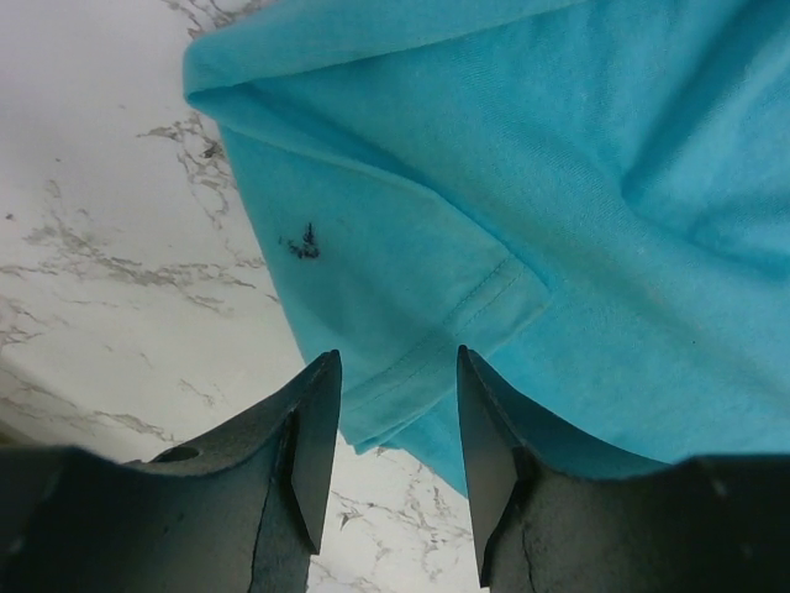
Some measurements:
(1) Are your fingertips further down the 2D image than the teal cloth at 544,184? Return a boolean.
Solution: True.
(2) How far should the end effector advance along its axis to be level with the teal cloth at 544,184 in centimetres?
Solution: 2.3 centimeters.
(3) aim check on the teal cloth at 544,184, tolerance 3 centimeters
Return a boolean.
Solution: False
